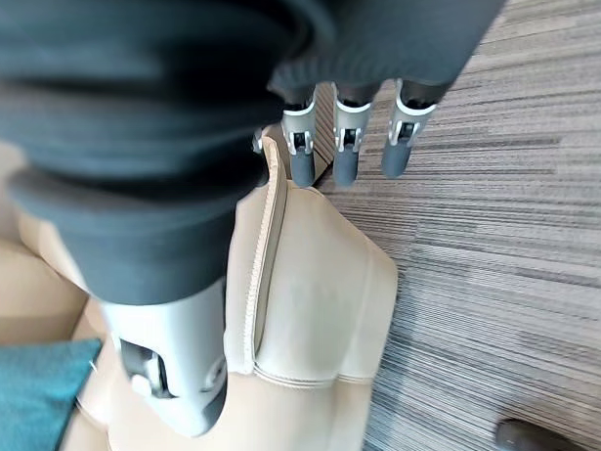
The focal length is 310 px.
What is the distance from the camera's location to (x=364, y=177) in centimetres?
81.1

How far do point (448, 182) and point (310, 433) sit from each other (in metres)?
0.57

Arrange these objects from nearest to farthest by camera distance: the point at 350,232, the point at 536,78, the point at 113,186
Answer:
the point at 113,186 → the point at 350,232 → the point at 536,78

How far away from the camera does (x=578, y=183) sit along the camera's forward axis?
58.6 cm

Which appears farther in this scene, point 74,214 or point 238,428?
point 238,428

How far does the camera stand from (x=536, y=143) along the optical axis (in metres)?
0.64

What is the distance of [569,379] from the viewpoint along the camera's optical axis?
502 mm

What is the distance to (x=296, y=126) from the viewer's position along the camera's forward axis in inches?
5.97

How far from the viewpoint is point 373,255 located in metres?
0.54

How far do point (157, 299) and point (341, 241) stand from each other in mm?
383

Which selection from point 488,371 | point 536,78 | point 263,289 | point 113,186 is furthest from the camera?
point 536,78

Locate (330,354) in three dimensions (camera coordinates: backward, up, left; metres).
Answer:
(-0.429, -0.183, -0.043)

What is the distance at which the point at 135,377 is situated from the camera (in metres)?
0.07

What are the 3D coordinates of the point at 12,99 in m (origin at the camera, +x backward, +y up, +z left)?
(-0.044, 0.018, 0.042)

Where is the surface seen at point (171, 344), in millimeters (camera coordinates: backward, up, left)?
(-67, -27, 29)

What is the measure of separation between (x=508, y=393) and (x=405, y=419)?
189 mm

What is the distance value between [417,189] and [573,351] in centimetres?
40.4

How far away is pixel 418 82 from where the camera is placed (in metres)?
0.10

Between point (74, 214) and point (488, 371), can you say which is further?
point (488, 371)

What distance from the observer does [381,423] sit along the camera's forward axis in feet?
2.02

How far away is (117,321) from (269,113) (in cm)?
5.4

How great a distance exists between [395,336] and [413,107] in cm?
61.1

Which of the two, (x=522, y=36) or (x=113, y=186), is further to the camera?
(x=522, y=36)
